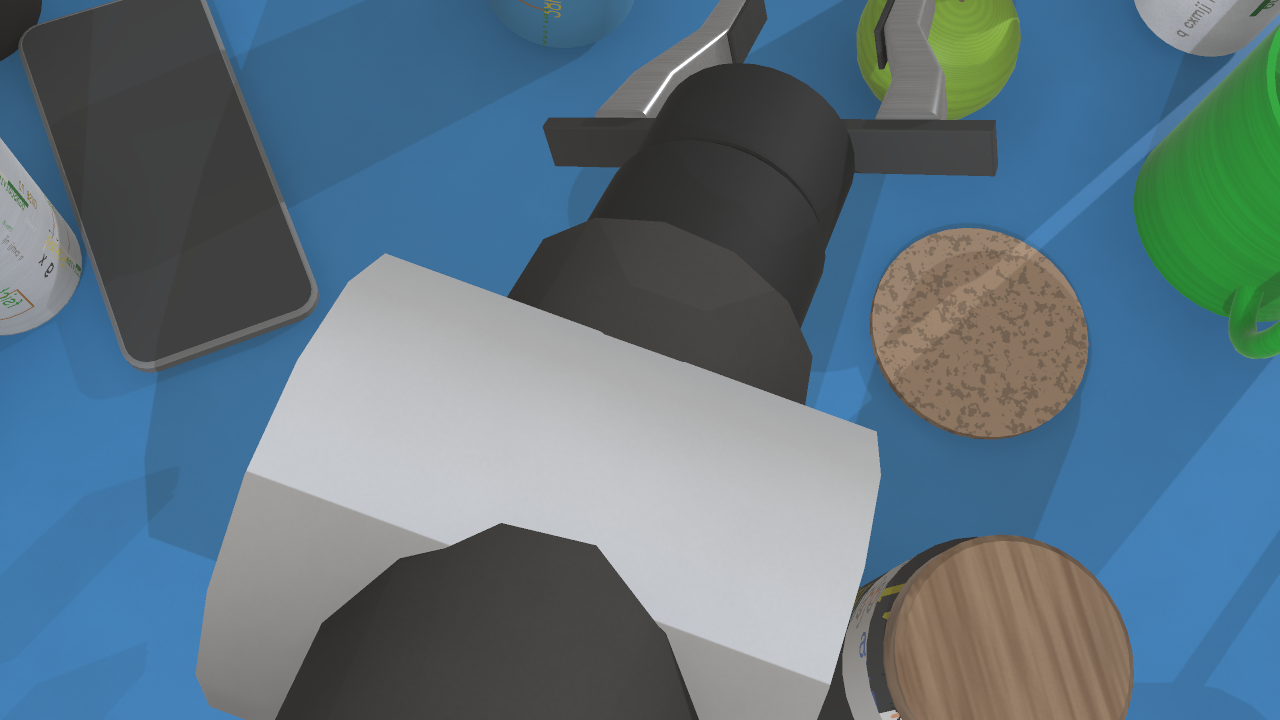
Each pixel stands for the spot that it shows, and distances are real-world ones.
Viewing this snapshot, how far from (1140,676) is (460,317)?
1.123 ft

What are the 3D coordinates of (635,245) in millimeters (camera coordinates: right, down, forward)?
(-1, -25, 291)

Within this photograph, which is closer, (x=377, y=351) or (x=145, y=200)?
(x=377, y=351)

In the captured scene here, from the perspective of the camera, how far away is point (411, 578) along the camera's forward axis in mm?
224

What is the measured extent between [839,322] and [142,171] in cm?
27.4

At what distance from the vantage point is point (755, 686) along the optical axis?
22.8 centimetres

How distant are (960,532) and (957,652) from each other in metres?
0.17

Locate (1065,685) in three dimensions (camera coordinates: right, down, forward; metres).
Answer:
(0.108, 0.083, 0.334)

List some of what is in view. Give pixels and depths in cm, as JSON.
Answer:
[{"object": "coaster", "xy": [978, 333], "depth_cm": 51.7}]

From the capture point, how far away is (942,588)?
1.112ft

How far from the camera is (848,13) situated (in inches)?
22.13

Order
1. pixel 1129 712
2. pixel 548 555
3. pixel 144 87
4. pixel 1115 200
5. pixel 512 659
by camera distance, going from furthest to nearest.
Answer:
pixel 1115 200, pixel 144 87, pixel 1129 712, pixel 548 555, pixel 512 659

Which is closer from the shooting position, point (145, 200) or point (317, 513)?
point (317, 513)

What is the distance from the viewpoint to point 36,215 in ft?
1.46

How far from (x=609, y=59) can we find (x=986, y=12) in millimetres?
151

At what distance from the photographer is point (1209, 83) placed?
56.8 cm

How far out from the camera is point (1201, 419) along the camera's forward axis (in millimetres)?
519

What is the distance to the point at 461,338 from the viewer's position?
0.25 meters
